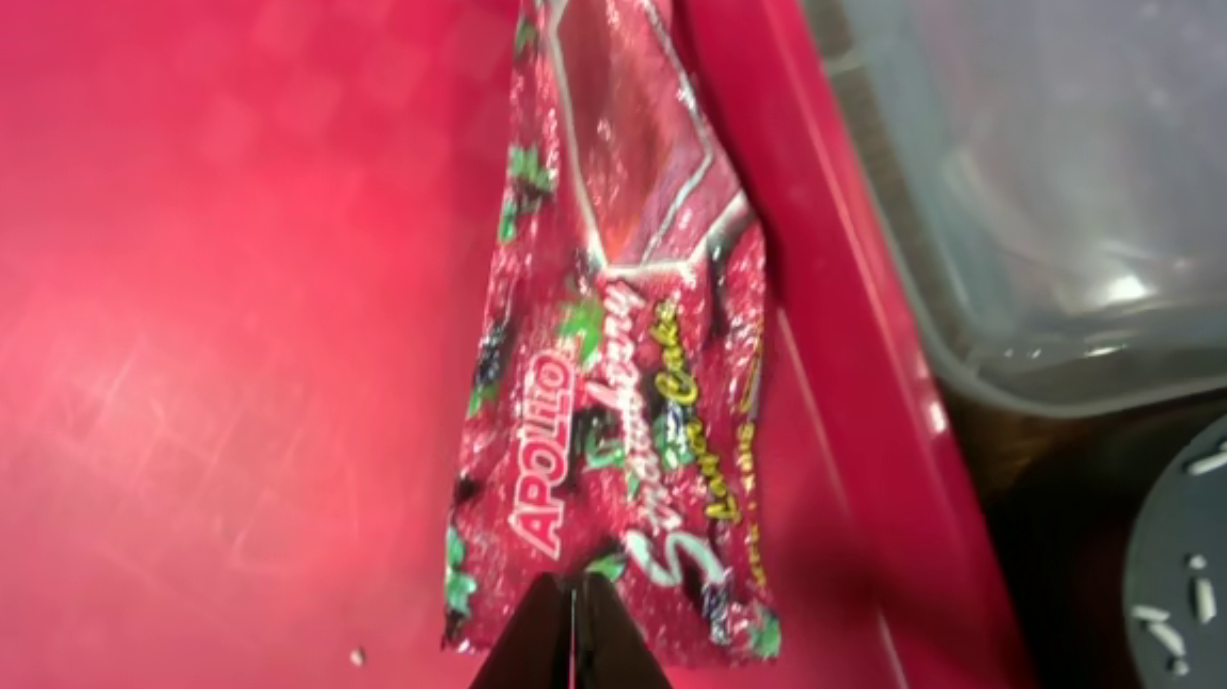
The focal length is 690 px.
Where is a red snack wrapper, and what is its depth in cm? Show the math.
Pixel: (607, 478)
Edges: (485, 316), (762, 316)
Size in the image = 762 − 485 = 277 px
Physical size ≈ 4.7 cm
Distance from the camera = focal length × physical size / size in the image = 690 × 4.7 / 277 = 11.7 cm
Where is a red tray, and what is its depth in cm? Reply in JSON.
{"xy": [199, 139], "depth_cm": 13.6}
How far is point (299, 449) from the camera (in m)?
0.128
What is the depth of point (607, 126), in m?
0.122
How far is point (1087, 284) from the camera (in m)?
0.114
